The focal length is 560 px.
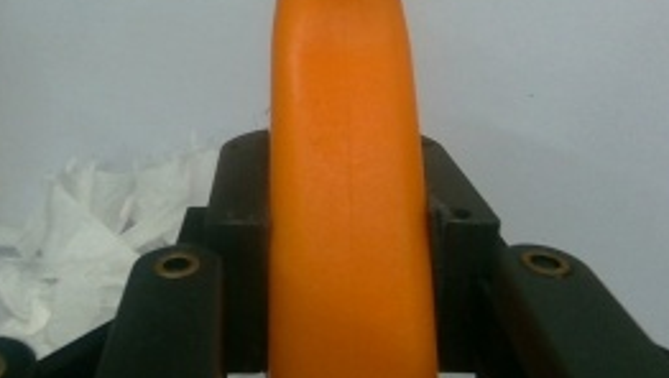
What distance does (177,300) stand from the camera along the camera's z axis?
2.53 inches

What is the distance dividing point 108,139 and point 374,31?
210 mm

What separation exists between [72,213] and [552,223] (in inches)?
7.00

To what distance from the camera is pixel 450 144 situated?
0.235 metres

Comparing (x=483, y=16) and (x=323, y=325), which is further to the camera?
(x=483, y=16)

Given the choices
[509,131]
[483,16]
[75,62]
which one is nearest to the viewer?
[509,131]

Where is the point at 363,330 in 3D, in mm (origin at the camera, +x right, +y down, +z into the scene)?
(4, 18, 75)

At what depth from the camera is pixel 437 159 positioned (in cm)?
9.7

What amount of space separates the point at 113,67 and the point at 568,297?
0.910ft

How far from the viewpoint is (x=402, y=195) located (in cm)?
8.1

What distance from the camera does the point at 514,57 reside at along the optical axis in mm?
255

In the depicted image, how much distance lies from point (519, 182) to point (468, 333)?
15.0cm

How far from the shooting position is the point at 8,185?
0.257m

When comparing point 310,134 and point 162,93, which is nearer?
point 310,134

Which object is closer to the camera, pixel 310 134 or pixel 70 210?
pixel 310 134

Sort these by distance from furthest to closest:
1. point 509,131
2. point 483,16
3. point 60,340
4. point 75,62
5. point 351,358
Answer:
point 75,62 → point 483,16 → point 509,131 → point 60,340 → point 351,358

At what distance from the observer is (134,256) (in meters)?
0.205

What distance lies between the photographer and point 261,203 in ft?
0.273

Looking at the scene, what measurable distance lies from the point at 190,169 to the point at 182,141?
0.026m

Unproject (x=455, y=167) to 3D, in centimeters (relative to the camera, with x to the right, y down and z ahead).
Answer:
(2.0, -0.4, 9.5)

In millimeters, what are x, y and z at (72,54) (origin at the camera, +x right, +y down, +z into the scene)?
(-150, -77, 301)

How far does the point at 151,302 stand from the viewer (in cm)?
6.3

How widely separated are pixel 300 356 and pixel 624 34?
239mm
